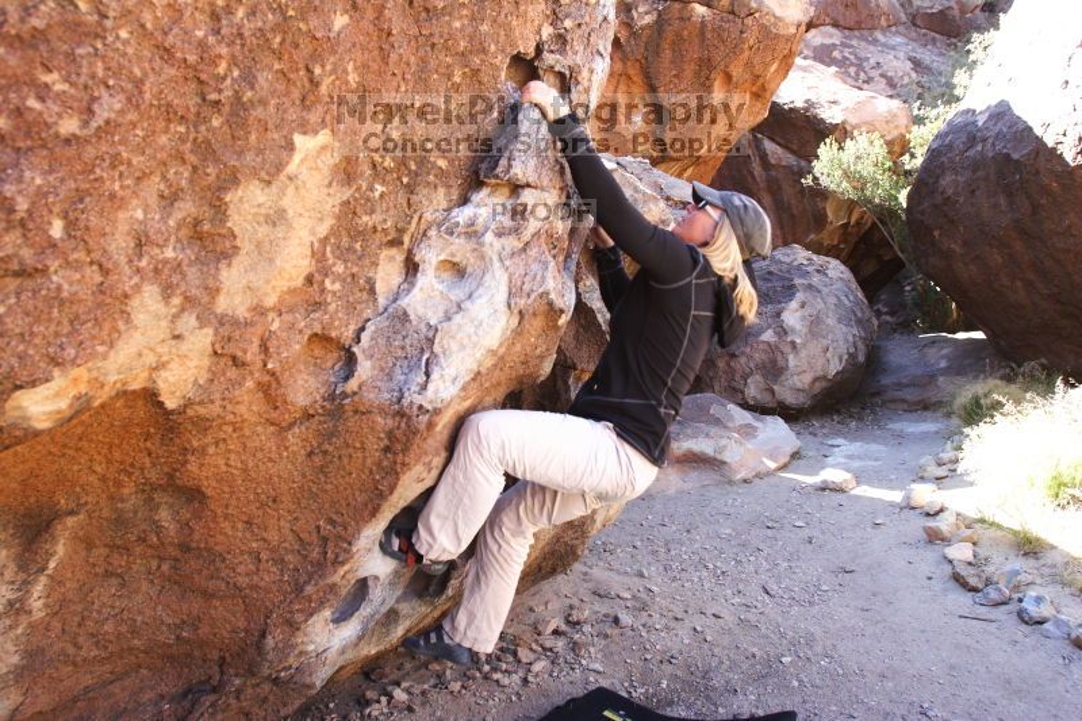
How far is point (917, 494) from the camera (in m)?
4.781
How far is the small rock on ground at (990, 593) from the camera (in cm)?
363.1
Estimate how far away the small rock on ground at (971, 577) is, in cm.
378.5
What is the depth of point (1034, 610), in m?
3.475
